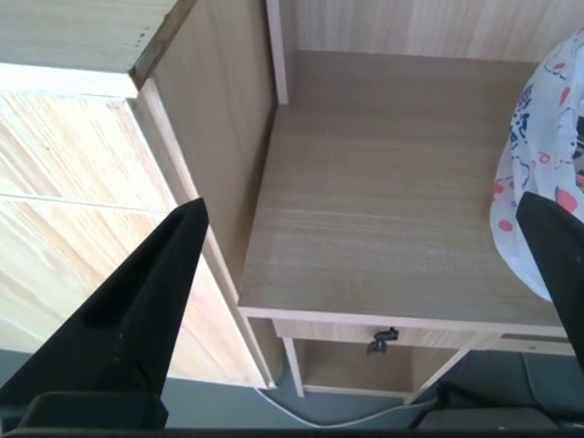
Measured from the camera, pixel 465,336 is 49.2 cm away.
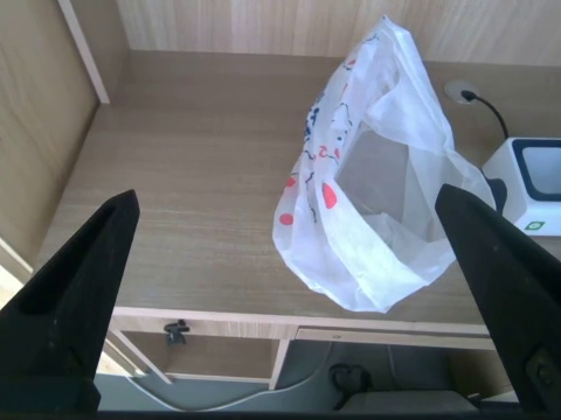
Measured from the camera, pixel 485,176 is 54.7 cm away.
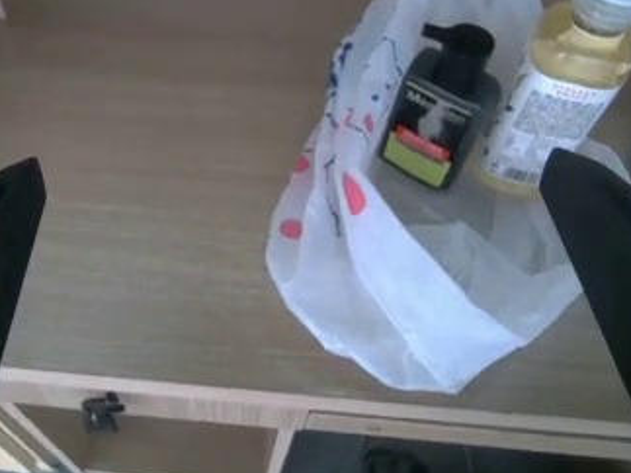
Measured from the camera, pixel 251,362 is 42.6 cm away.
